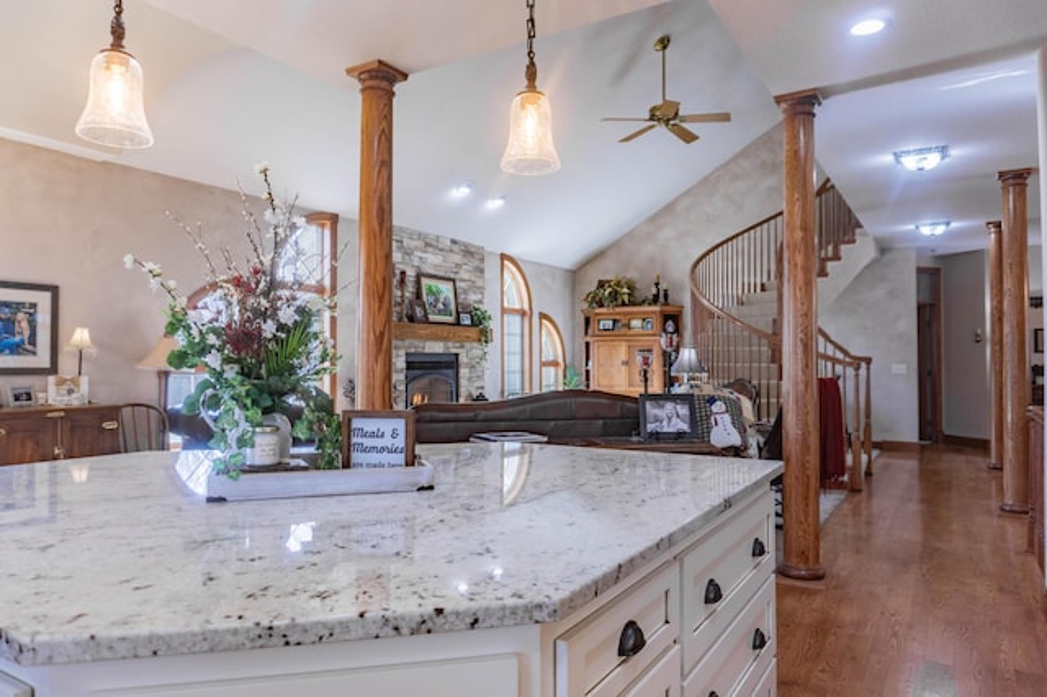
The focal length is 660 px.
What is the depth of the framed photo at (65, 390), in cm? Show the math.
Endpoints: (47, 390), (88, 390)
Actual size ≈ 30.2 cm
Size in pixels = 88 − 47 = 41 px
Distance = focal length × actual size / size in pixels = 660 × 30.2 / 41 = 486.1 cm
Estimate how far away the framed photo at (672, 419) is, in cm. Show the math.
Endpoints: (639, 418), (696, 418)
Actual size ≈ 27.1 cm
Size in pixels = 696 − 639 = 57 px
Distance = focal length × actual size / size in pixels = 660 × 27.1 / 57 = 313.8 cm
